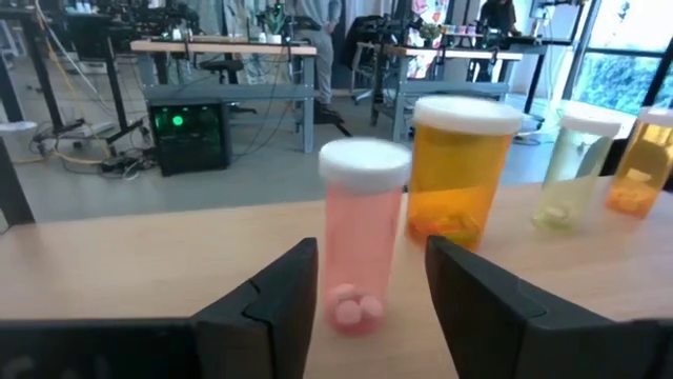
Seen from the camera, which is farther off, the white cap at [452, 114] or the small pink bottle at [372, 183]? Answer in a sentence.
Of the white cap at [452, 114] and the small pink bottle at [372, 183], the more remote from the camera is the white cap.

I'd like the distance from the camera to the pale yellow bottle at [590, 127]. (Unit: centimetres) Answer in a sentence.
The camera sees the pale yellow bottle at [590, 127] at a depth of 16 centimetres.

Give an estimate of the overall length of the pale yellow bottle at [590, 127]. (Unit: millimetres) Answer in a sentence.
The estimate for the length of the pale yellow bottle at [590, 127] is 67 millimetres.

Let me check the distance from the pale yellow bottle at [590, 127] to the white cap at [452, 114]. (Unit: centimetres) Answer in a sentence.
A straight line from the pale yellow bottle at [590, 127] to the white cap at [452, 114] would be 8 centimetres long.

